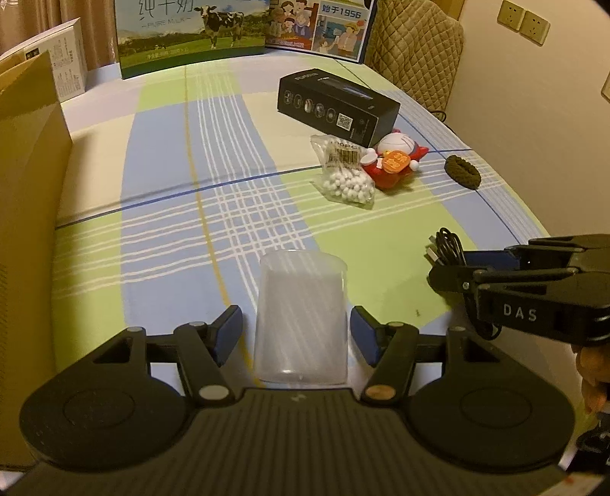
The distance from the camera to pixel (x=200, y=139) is 273 mm.
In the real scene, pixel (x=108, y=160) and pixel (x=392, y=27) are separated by 696 mm, point to point.
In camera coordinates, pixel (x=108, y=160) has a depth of 239 mm.
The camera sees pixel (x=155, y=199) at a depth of 217 mm.
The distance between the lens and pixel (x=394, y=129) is 342 mm.
